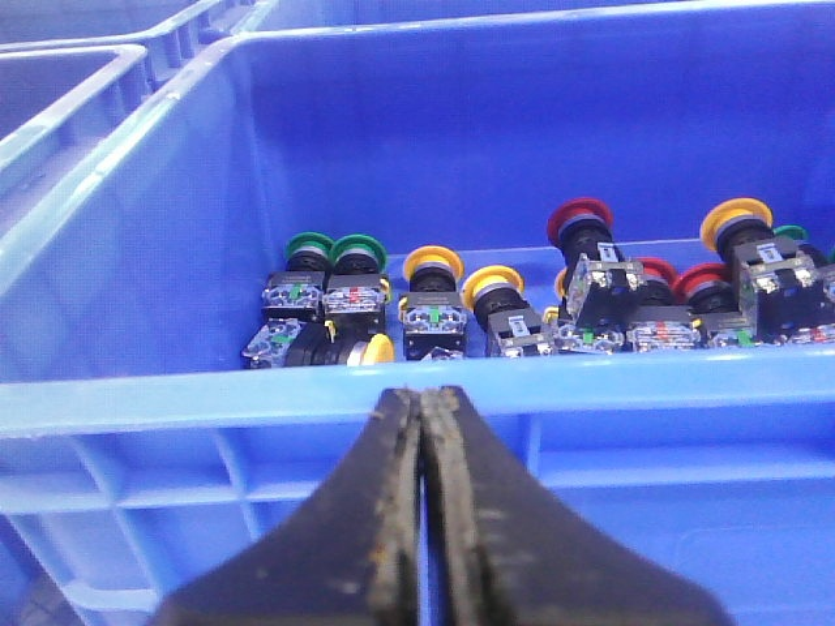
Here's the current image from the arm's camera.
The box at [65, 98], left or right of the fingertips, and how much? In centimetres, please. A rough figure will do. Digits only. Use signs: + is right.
-16
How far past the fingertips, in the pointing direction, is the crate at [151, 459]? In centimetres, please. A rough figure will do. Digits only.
2
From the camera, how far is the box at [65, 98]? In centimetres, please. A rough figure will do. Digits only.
31
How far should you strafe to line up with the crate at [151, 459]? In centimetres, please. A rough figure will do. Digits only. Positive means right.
-6
